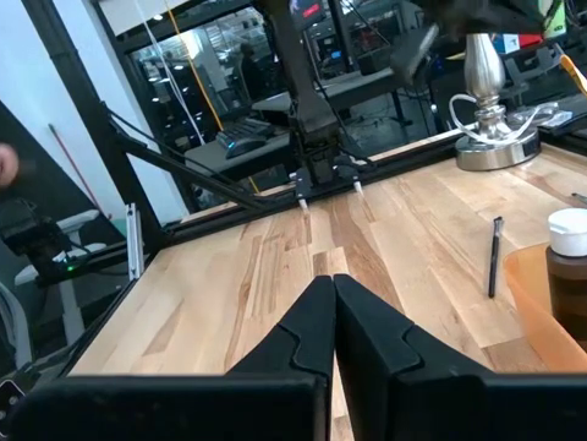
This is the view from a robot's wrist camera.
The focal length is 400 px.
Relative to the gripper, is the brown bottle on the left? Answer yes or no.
no
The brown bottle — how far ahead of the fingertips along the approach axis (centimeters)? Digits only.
12.8
